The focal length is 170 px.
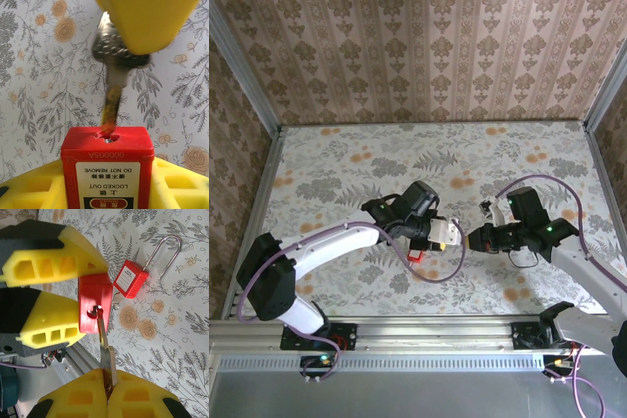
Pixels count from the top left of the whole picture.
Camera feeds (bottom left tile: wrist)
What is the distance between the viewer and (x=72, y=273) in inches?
4.14

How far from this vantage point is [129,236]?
10.89 inches

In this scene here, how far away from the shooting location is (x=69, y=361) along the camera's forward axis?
43.4cm

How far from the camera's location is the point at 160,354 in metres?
0.24

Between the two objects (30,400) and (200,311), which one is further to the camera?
(30,400)

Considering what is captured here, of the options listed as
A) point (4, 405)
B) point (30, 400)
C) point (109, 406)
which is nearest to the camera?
point (109, 406)

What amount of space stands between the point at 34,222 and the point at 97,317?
7.3 cm

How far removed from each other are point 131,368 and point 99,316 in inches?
7.75

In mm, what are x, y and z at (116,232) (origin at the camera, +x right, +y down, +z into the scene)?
(21, -142, 298)

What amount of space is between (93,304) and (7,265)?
0.169 ft

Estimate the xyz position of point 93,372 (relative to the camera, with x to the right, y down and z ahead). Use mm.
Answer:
(-5, 29, 86)

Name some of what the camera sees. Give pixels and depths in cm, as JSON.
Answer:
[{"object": "metal key", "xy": [106, 348], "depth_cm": 8.5}]

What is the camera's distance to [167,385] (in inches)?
9.09

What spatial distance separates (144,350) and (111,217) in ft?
0.78

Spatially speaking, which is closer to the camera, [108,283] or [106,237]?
[108,283]

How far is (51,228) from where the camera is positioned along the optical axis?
0.10 metres

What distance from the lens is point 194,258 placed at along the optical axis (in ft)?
0.66

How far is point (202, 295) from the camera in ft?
0.64
